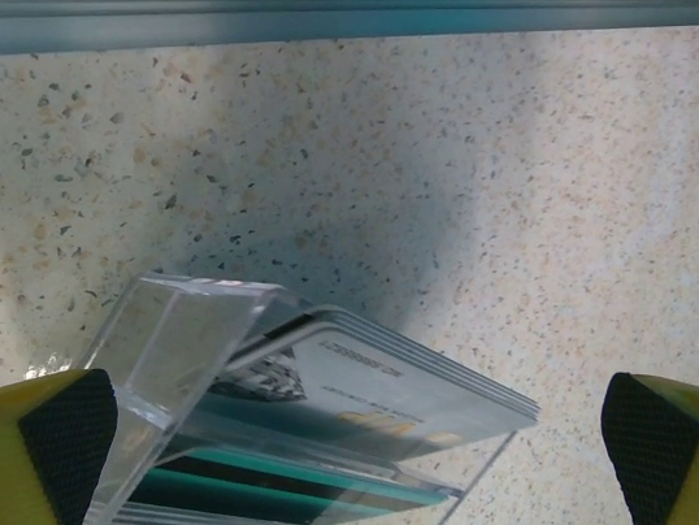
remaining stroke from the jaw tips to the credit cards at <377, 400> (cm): 2.1
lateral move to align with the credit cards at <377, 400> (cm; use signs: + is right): +0.5
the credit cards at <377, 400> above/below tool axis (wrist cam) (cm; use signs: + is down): +2.3
